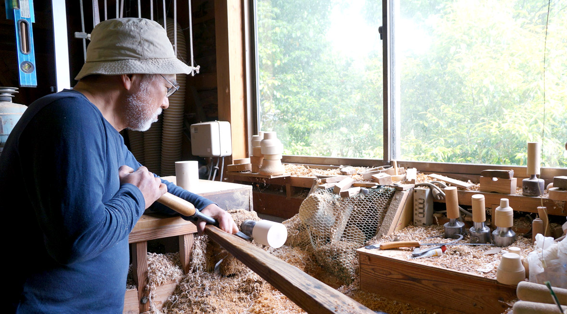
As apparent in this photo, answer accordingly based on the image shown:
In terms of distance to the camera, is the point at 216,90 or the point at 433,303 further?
the point at 216,90

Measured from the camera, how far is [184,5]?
416cm

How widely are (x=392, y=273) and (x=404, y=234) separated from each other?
33cm

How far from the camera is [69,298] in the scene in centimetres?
116

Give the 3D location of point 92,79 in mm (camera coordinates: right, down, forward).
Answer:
(-626, -254, 1279)

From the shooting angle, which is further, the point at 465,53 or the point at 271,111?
the point at 271,111

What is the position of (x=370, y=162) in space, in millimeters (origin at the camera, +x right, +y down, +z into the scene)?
(637, 39, 2850)

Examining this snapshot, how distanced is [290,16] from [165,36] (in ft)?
7.07

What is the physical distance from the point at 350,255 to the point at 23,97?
4.47 meters

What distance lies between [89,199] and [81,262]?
28cm

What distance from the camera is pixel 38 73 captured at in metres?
4.85

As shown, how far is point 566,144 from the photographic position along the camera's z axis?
1563mm

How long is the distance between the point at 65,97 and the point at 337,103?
88.2 inches

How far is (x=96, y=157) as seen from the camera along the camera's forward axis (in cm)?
108

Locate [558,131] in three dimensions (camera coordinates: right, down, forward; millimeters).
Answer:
(1455, -135, 2068)

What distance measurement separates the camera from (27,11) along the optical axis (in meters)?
2.17

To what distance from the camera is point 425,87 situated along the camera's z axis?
253cm

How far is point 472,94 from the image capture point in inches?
91.7

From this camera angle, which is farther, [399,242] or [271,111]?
[271,111]

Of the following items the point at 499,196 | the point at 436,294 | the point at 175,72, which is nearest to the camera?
the point at 175,72

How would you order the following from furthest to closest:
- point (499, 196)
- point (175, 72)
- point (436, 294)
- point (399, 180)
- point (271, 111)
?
point (271, 111) → point (399, 180) → point (499, 196) → point (436, 294) → point (175, 72)

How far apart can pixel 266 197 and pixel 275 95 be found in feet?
3.10

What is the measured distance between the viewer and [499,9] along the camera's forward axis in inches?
86.9
